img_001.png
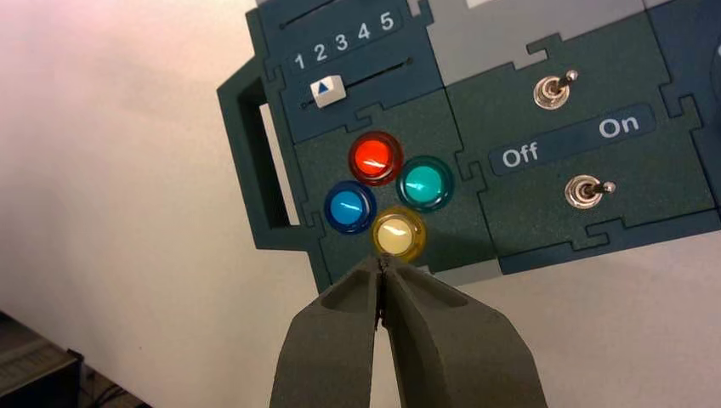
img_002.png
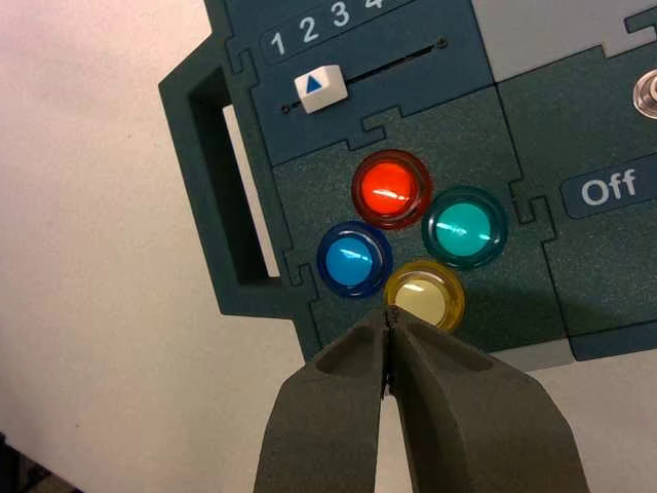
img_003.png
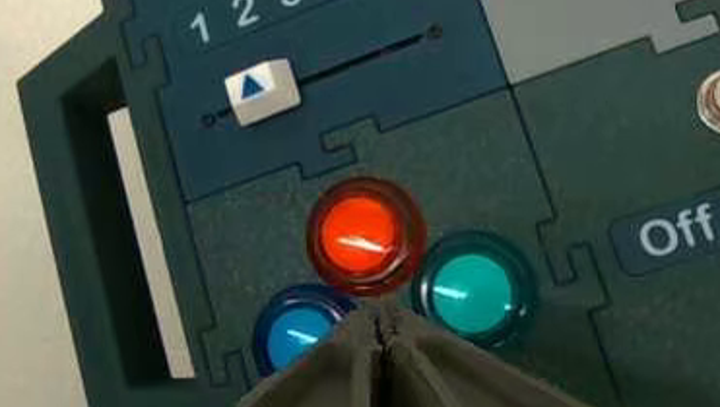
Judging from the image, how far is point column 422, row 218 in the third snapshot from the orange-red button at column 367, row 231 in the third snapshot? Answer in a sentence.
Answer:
Measured in 3D, the distance from point column 422, row 218 in the third snapshot to the orange-red button at column 367, row 231 in the third snapshot is 0.6 inches.
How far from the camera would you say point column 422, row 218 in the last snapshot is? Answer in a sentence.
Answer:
The distance from the camera to point column 422, row 218 in the last snapshot is 8.7 inches.
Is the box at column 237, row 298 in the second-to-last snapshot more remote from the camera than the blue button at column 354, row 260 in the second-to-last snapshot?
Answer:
Yes.
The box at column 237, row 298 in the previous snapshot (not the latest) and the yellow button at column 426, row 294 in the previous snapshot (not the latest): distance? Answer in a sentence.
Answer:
Measured in 3D, the distance from the box at column 237, row 298 in the previous snapshot (not the latest) to the yellow button at column 426, row 294 in the previous snapshot (not the latest) is 3.5 inches.
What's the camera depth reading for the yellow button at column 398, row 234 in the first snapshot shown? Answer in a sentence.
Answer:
The distance from the camera to the yellow button at column 398, row 234 in the first snapshot shown is 8.1 inches.
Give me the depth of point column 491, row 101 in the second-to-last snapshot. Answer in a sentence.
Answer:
The z-distance from the camera to point column 491, row 101 in the second-to-last snapshot is 6.2 inches.
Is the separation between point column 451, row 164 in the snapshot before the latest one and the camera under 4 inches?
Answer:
No.
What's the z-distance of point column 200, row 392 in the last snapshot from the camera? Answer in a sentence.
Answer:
The range from the camera to point column 200, row 392 in the last snapshot is 9.2 inches.
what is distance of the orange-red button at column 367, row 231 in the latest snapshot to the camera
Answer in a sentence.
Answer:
From where the picture was taken, the orange-red button at column 367, row 231 in the latest snapshot is about 8.6 inches away.
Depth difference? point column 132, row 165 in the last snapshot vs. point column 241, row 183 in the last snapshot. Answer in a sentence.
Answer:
Point column 132, row 165 in the last snapshot is farther from the camera than point column 241, row 183 in the last snapshot by 2.3 inches.
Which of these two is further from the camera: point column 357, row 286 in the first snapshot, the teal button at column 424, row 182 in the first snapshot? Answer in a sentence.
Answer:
Of the pair point column 357, row 286 in the first snapshot and the teal button at column 424, row 182 in the first snapshot, the one farther out is the teal button at column 424, row 182 in the first snapshot.
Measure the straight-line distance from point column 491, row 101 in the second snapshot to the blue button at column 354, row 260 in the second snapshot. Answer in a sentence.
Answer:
The vector from point column 491, row 101 in the second snapshot to the blue button at column 354, row 260 in the second snapshot has a length of 3.2 inches.
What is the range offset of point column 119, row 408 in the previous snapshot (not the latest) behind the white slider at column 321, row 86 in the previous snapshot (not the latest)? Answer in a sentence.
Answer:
Behind the white slider at column 321, row 86 in the previous snapshot (not the latest), at a greater camera distance, sits point column 119, row 408 in the previous snapshot (not the latest), by 7.4 inches.
